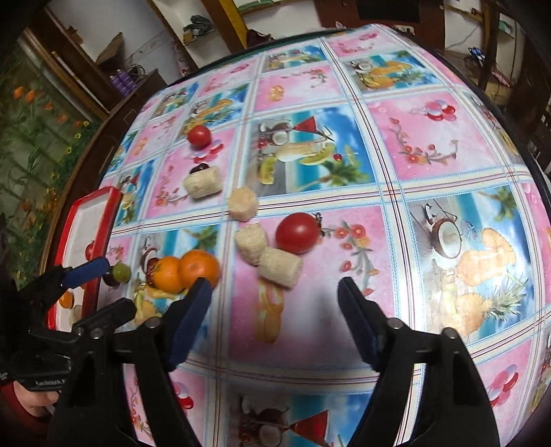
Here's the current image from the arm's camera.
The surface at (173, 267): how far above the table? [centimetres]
2.5 cm

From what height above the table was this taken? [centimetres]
15.5 cm

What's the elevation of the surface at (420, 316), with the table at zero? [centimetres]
0.0 cm

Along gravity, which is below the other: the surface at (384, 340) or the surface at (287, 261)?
The surface at (287, 261)

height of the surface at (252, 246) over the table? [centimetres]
2.3 cm

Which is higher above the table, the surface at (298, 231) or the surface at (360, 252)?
The surface at (298, 231)

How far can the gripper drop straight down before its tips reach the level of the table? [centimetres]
2.9 cm

